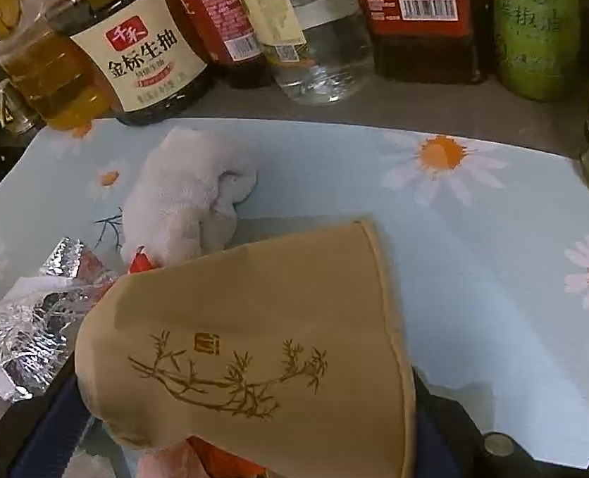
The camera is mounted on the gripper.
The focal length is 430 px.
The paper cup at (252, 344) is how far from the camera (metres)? 0.095
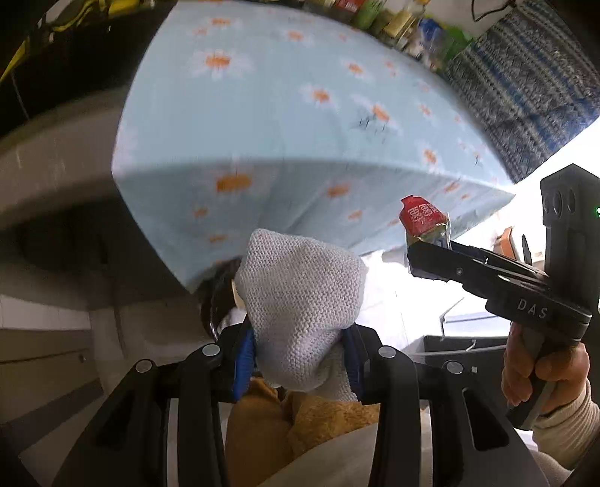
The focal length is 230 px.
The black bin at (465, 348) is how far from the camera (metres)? 0.895
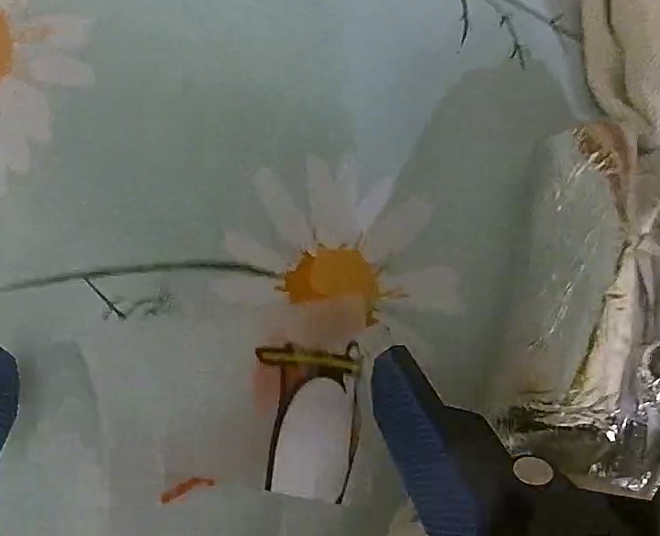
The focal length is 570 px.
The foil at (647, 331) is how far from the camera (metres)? 0.095
